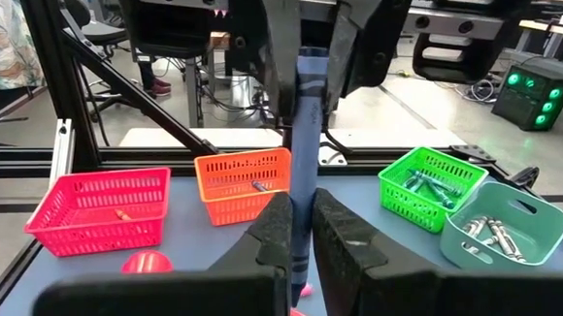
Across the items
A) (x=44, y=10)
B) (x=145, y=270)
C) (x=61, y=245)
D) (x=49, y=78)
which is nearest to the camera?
(x=145, y=270)

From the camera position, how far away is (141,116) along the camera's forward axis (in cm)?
247.3

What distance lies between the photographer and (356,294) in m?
0.063

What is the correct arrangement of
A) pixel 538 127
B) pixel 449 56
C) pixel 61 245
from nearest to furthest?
pixel 449 56 < pixel 61 245 < pixel 538 127

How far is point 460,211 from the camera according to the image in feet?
1.455

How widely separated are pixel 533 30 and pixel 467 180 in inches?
137.86

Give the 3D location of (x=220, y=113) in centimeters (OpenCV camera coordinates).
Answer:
(-48.9, -35.5, 251.1)

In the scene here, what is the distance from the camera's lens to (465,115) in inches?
122.00

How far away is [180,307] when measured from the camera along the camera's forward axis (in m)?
0.035

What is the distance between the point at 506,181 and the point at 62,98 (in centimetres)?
73.0

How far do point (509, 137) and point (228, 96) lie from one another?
2.421 metres

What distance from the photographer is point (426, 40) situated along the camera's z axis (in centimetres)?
16.2

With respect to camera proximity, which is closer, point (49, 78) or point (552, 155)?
point (49, 78)

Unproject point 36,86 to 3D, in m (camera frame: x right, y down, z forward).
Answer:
(-2.347, -0.683, 2.898)

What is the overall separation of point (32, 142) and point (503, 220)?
2740mm

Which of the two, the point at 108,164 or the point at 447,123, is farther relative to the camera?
the point at 447,123

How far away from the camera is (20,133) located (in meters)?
2.297

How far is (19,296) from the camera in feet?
1.074

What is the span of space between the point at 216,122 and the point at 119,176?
1.951 metres

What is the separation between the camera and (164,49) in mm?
162

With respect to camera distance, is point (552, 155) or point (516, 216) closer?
point (516, 216)

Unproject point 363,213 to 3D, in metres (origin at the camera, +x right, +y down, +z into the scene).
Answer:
(0.124, 0.085, 0.485)

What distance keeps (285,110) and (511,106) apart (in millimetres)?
3654
